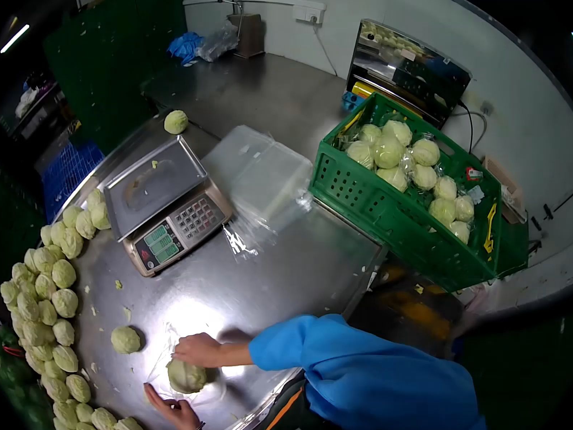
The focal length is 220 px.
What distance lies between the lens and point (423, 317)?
4.195ft

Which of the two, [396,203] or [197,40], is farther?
[197,40]

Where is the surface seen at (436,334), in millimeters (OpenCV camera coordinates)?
(1164, 942, 1244)

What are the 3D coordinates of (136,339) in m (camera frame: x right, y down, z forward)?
(-0.423, 0.354, 0.445)

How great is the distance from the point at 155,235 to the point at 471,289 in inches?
76.84

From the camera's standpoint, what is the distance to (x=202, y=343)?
1.188ft

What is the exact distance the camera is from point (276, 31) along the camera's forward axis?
3.550 feet

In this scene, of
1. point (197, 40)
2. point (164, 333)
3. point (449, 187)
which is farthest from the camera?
point (197, 40)

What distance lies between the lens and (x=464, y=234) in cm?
55.4

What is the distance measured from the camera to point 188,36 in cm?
121.6

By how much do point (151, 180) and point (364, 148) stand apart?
0.674 m

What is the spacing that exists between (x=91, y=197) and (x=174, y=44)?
1.413 meters

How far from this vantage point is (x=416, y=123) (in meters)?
0.651

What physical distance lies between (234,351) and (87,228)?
2.281ft

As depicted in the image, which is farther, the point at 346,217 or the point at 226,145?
the point at 226,145

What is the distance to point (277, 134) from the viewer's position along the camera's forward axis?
1413 millimetres

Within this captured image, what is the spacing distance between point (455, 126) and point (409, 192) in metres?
0.433

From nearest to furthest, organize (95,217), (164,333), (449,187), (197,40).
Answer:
(164,333) → (95,217) → (449,187) → (197,40)

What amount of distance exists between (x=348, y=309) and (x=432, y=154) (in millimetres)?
577

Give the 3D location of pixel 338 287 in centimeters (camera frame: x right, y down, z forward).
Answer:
(14.2, 20.2, 58.1)

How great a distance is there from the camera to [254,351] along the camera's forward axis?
13.01 inches

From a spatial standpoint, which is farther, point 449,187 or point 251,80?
point 251,80

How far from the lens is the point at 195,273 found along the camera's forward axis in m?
0.585
